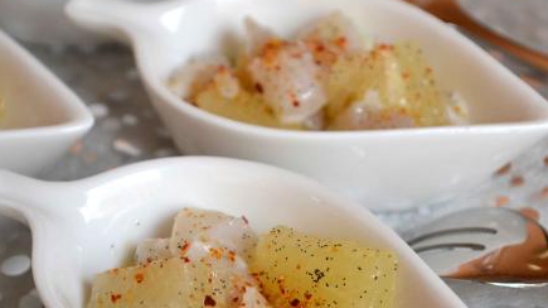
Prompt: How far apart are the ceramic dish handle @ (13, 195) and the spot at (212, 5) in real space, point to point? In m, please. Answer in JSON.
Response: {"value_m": 0.105}

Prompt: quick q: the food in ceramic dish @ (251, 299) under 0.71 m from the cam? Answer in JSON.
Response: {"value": true}

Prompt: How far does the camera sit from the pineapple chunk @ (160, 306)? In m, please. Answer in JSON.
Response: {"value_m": 0.324}

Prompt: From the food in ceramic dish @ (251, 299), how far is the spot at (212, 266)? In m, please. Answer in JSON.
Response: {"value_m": 0.013}

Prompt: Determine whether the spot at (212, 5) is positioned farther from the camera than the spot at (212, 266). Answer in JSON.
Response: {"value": true}

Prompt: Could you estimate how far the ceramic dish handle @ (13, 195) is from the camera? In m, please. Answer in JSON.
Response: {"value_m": 0.339}

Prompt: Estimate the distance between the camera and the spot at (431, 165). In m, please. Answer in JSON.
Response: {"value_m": 0.376}

